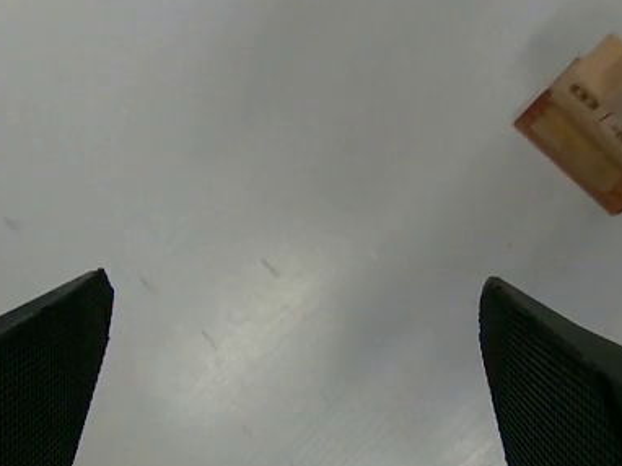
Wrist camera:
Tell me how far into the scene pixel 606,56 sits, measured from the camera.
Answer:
33.5 centimetres.
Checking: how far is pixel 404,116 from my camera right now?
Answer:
43.7 centimetres.
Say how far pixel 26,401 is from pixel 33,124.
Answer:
41.3 centimetres.
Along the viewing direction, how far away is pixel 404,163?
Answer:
43.5 centimetres.
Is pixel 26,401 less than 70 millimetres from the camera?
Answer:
No.
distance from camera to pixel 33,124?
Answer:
47.3 centimetres.
